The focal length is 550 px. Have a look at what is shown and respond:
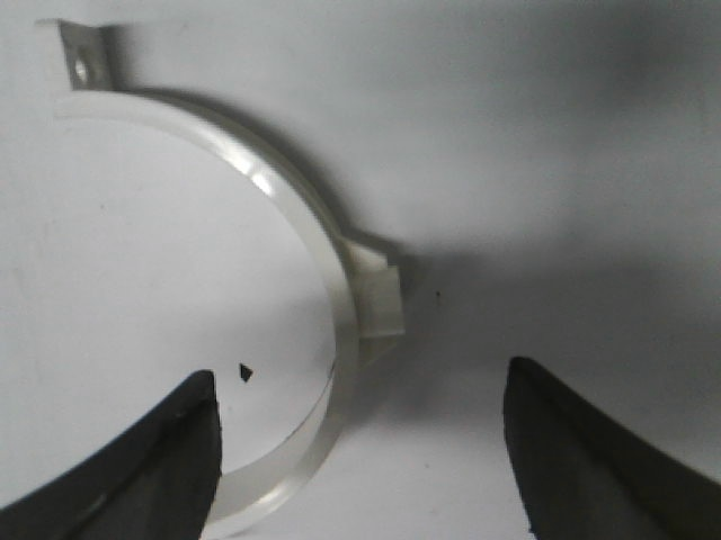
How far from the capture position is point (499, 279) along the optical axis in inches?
6.18

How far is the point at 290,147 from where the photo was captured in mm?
148

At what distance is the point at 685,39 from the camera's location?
140 millimetres

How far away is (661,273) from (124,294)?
0.152 m

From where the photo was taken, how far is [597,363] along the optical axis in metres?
0.163

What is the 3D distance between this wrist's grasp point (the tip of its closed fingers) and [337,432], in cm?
3.6

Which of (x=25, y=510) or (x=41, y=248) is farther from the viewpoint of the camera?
(x=41, y=248)

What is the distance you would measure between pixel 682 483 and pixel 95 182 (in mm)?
148

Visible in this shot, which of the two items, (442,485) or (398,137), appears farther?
(442,485)

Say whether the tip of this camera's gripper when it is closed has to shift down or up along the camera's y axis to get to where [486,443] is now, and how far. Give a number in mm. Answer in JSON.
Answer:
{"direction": "down", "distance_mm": 25}

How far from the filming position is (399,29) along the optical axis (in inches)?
5.55

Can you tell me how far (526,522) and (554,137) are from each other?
0.391 ft

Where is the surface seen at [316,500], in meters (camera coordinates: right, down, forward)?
(-0.013, 0.077, 0.177)

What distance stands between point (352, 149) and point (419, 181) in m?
0.020

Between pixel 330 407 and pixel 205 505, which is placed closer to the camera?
pixel 205 505

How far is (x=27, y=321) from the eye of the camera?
0.164 meters

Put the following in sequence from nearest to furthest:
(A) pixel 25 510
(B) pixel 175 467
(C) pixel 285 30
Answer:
(A) pixel 25 510 < (B) pixel 175 467 < (C) pixel 285 30

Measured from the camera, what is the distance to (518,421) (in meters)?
0.106

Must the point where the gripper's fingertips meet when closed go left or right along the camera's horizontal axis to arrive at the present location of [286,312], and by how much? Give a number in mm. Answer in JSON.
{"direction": "left", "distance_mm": 23}

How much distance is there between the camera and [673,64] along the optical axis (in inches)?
5.58

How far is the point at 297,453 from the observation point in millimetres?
155

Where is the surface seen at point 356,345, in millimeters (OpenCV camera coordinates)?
(0, 23, 143)

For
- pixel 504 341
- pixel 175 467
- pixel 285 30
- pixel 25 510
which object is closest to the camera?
pixel 25 510

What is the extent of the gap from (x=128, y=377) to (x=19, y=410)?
0.037 meters

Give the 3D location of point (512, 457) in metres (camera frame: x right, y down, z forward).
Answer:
(0.031, 0.040, 0.112)

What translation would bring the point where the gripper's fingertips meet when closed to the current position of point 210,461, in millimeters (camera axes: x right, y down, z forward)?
(-30, 6, -13)

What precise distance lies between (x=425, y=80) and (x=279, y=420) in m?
0.108
